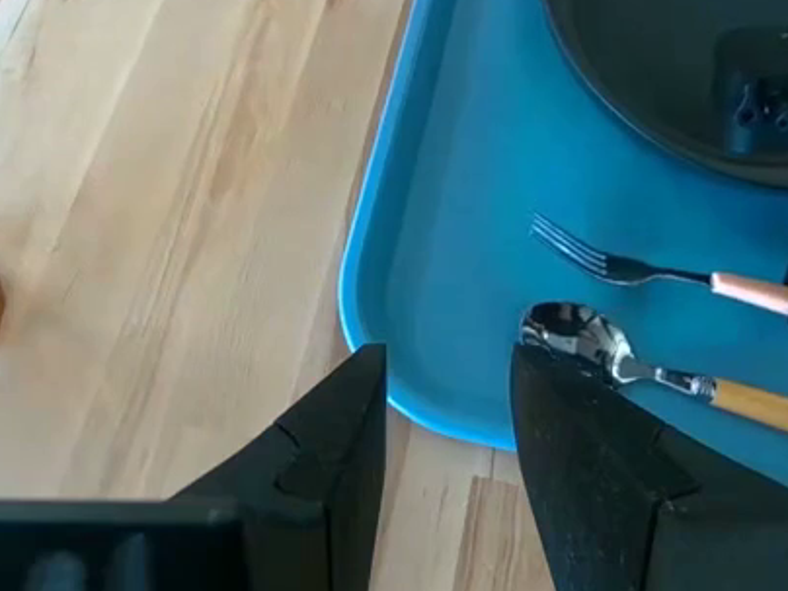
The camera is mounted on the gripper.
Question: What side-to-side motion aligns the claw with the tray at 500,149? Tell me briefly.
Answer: Maybe 4.4 centimeters to the right.

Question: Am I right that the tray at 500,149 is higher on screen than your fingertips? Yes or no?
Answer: Yes.

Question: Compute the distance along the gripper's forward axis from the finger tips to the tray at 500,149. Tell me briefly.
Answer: 24.9 centimeters or so.

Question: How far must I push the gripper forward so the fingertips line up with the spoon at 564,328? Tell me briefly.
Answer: 17.0 centimeters or so.

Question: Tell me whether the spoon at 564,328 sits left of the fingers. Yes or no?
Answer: No.

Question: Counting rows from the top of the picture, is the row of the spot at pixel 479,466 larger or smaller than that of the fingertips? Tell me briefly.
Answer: The row number is larger for the spot at pixel 479,466.

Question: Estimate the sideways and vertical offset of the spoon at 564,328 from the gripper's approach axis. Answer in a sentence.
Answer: You'd move 6.6 centimeters to the right and 7.3 centimeters down.

